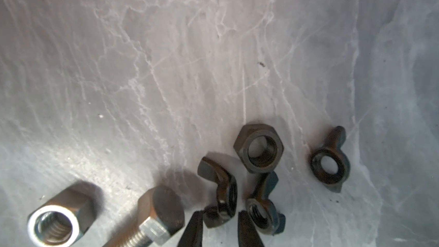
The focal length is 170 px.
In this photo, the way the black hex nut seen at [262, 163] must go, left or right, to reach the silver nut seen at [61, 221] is left.
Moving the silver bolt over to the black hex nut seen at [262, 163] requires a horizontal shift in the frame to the right.
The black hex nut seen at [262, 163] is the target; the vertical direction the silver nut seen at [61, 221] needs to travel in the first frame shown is up.
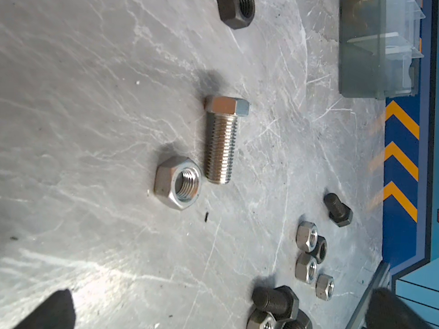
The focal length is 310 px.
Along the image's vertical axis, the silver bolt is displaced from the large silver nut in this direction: up.
